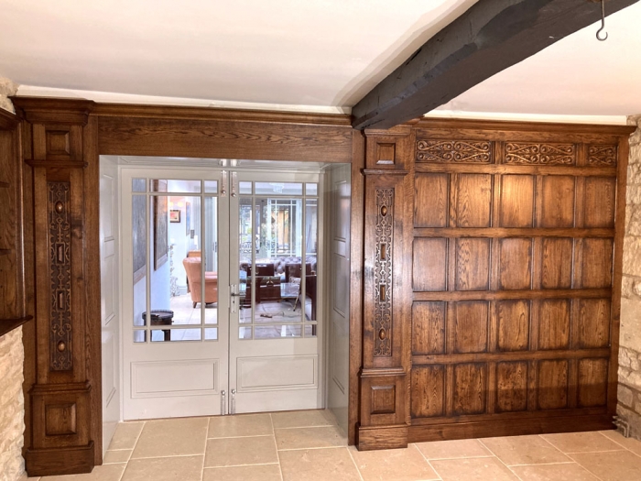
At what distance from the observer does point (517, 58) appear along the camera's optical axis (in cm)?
181

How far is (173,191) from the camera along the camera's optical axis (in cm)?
383

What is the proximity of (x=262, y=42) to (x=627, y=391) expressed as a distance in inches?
149

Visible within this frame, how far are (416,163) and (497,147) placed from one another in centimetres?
67

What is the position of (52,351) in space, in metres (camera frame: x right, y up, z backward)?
(-1.76, -0.73, -3.07)

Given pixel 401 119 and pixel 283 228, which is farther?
pixel 283 228

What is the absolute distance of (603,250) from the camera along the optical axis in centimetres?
378

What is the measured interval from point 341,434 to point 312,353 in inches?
30.1

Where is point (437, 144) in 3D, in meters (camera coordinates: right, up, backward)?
(0.88, 0.72, -3.51)

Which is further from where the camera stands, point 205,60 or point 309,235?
point 309,235

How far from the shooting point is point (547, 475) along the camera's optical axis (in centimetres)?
311

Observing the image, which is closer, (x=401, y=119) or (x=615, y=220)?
(x=401, y=119)

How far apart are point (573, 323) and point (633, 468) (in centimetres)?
106

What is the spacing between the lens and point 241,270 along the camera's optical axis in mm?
4031

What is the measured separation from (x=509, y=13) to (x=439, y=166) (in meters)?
2.06

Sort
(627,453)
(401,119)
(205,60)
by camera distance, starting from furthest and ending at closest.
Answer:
(627,453)
(401,119)
(205,60)

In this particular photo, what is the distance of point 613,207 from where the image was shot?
3.77m

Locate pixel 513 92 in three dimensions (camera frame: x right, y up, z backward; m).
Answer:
(1.23, 0.94, -2.99)

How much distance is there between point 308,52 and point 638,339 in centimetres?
333

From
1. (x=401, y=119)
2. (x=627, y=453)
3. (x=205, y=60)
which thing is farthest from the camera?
(x=627, y=453)

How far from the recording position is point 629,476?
3.12 metres

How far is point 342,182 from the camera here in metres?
3.67

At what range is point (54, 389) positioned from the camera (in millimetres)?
3061
